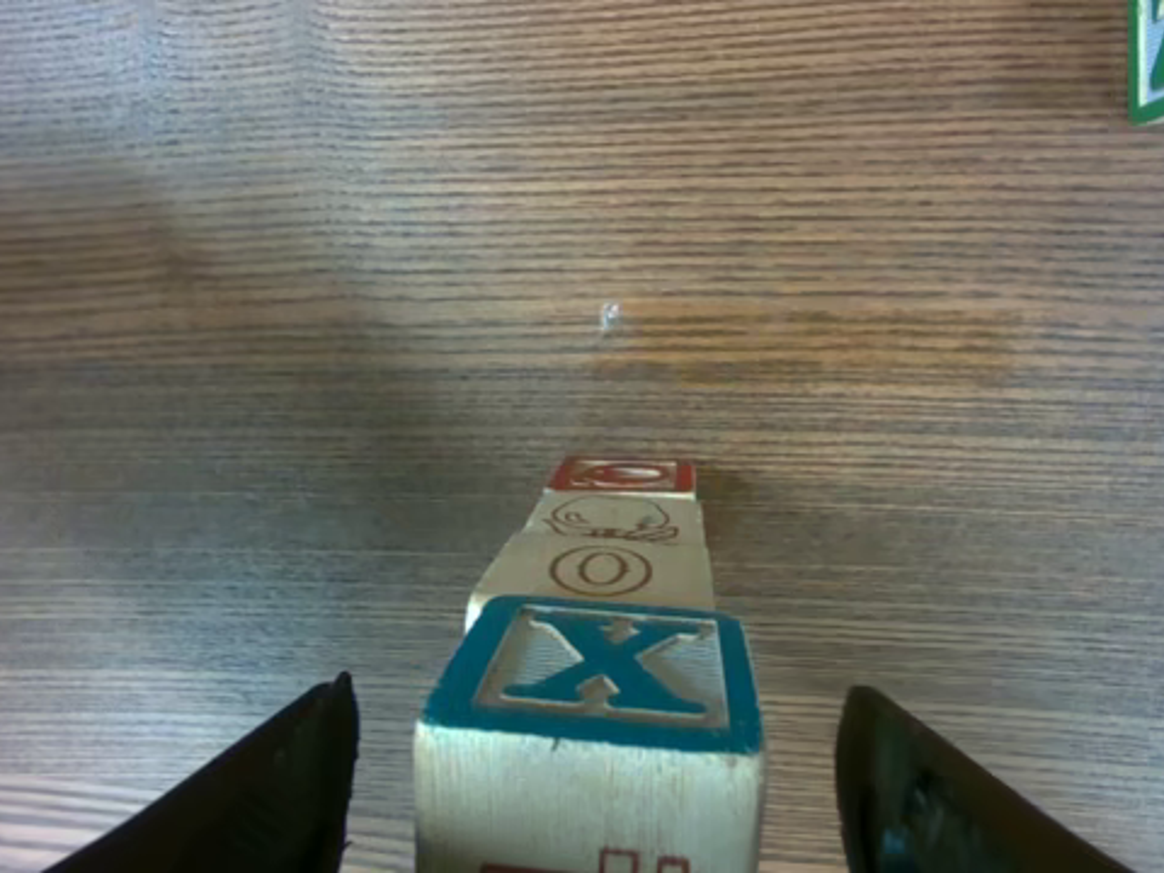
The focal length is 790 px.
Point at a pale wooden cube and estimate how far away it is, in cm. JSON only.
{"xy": [590, 743], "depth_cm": 6.4}
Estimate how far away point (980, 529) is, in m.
0.176
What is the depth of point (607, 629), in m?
0.084
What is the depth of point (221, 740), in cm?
21.0
